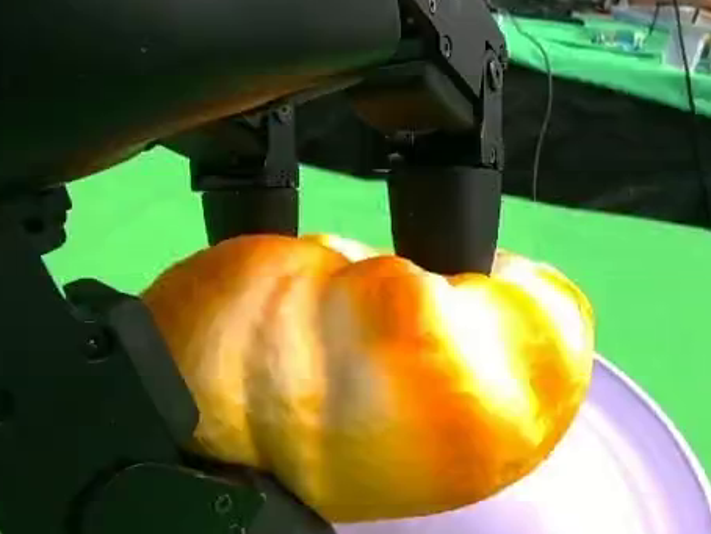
1. From where this photo was taken, how far away is point (609, 245) in millimeters? A rough figure will do. Just the number.
425
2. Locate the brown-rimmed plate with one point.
no brown-rimmed plate visible
3. point (650, 492) further from lens than point (658, 279)
Write 1 for yes and 0 for no.
0
4. Estimate the real-world distance between the bread roll at pixel (375, 384) and point (171, 218). [millimeters] A rough figure will do. Just the number.
328
